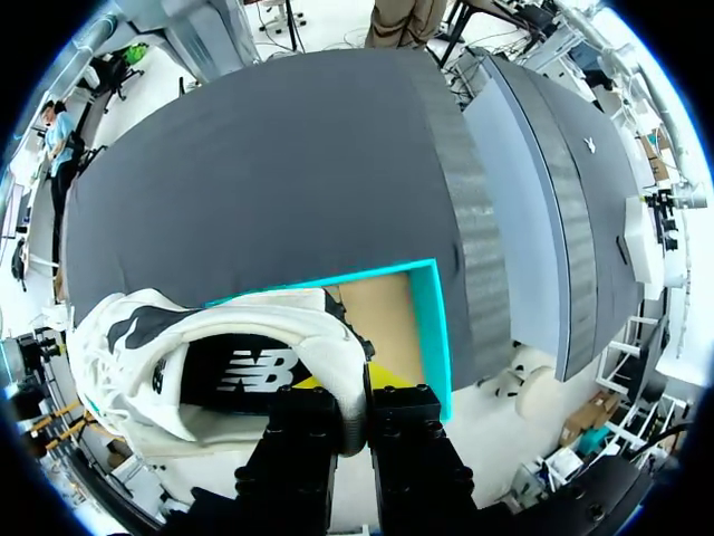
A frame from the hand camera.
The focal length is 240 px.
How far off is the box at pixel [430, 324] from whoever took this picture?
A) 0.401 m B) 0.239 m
A)

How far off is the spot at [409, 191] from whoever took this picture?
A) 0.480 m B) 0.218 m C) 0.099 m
A)

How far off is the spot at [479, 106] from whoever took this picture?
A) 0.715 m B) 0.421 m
A)

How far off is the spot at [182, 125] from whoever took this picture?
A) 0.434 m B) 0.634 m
A)

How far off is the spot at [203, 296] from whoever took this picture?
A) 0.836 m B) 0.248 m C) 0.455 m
C)

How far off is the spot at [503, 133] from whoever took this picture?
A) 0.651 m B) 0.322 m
A)

